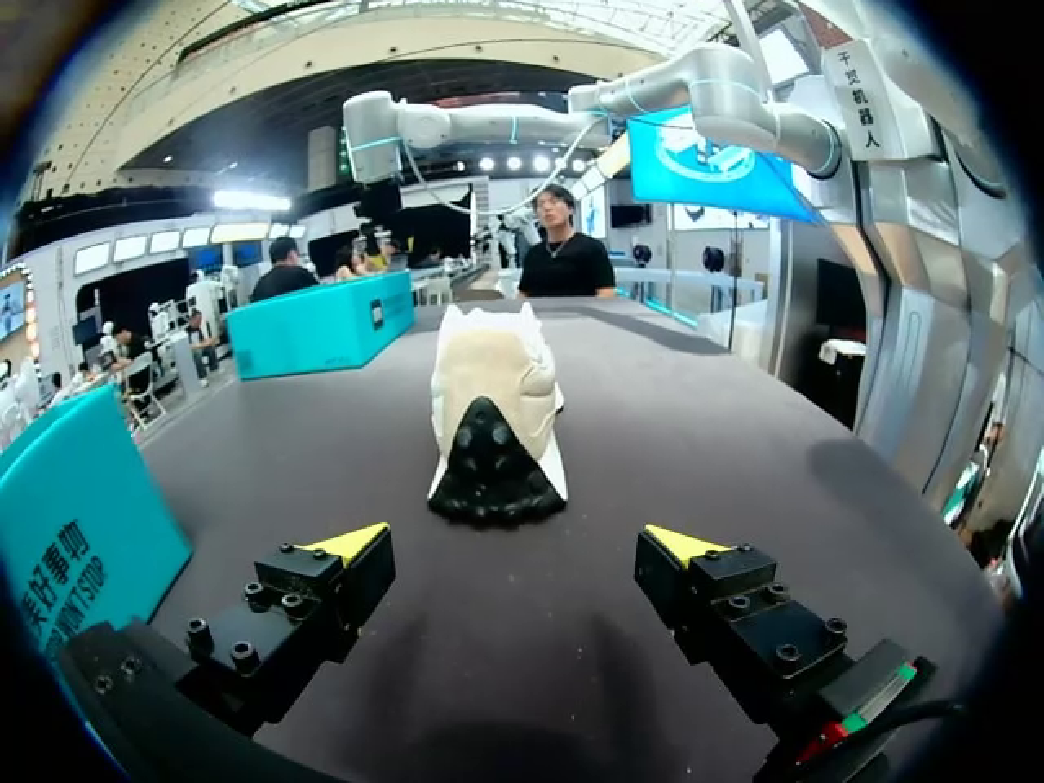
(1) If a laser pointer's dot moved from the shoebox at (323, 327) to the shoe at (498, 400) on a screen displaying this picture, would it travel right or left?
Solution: Right.
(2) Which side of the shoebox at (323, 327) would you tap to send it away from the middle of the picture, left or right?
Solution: Right.
